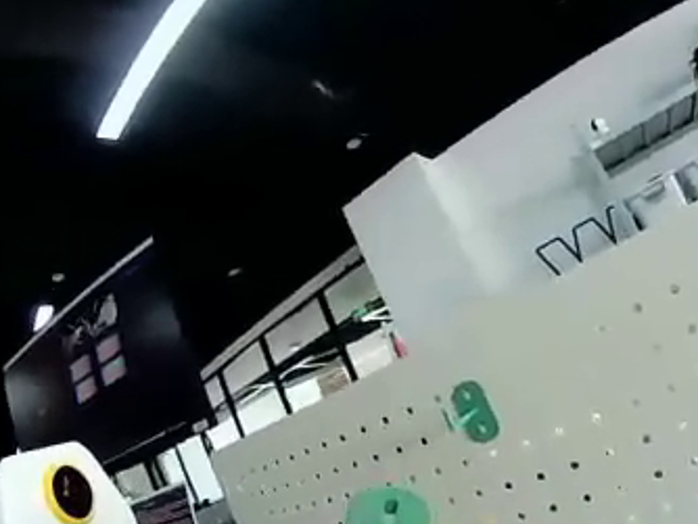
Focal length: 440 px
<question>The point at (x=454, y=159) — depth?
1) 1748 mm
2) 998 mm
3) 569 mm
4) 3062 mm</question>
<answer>4</answer>
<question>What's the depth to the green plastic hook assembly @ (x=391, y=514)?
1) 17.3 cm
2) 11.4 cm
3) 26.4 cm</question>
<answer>2</answer>
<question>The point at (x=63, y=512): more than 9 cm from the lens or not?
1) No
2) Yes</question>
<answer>2</answer>
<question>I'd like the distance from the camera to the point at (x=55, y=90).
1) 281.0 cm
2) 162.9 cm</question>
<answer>2</answer>
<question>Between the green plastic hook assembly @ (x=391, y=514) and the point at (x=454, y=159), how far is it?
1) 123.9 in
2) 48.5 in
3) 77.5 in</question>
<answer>1</answer>
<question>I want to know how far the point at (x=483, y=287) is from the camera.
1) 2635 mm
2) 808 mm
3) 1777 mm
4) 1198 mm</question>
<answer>1</answer>
